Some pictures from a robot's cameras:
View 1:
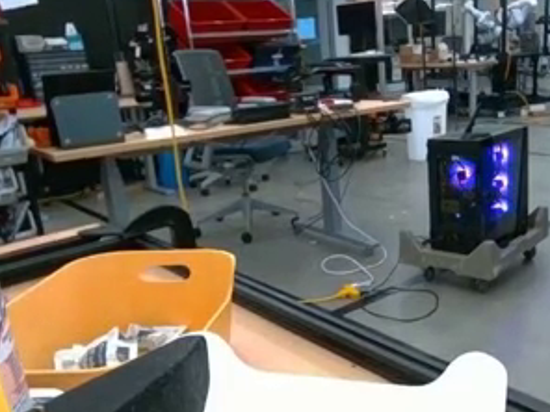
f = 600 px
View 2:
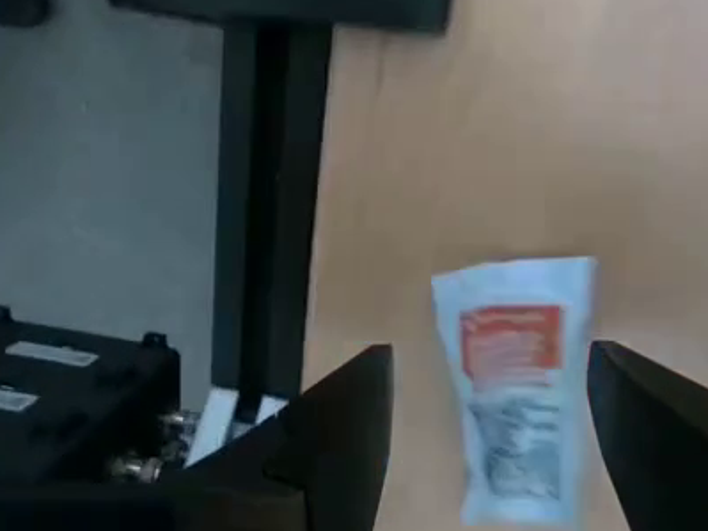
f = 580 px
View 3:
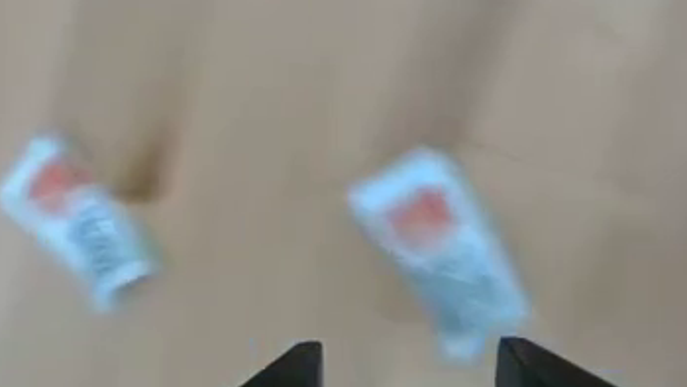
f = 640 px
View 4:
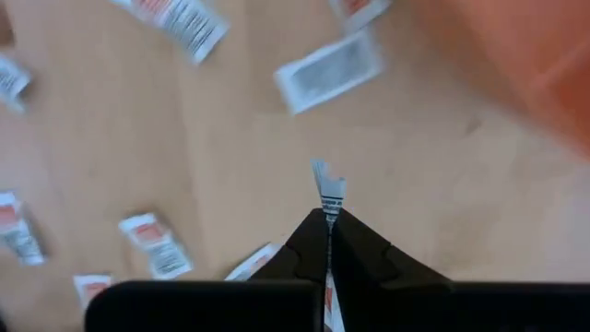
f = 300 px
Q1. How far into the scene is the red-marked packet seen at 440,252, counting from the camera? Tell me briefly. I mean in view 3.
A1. Roughly 0.20 m from the viewpoint.

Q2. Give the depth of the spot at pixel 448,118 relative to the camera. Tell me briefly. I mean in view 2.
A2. 0.10 m, roughly.

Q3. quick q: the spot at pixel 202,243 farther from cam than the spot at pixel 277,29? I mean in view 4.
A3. Yes.

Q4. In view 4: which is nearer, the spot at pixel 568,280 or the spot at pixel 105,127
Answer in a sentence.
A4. The spot at pixel 105,127 is in front.

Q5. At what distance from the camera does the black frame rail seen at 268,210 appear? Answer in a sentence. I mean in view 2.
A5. That's 0.11 m.

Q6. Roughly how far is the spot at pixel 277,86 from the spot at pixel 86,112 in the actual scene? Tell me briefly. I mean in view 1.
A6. Roughly 1.33 m.

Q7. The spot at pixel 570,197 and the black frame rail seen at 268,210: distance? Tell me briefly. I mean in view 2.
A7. Somewhere around 0.06 m.

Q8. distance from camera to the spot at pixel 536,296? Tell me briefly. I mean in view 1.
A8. Maybe 2.51 m.

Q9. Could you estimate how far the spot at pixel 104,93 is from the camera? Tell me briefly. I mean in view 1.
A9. Roughly 2.58 m.

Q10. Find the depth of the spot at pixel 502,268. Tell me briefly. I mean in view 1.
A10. About 2.77 m.

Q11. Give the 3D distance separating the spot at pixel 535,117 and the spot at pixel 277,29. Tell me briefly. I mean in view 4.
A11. Around 0.19 m, point to point.

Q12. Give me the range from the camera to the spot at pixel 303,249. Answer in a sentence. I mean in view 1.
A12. It's 3.41 m away.

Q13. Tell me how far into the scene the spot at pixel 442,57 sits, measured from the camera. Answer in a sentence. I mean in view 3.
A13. It's roughly 0.20 m from the lens.

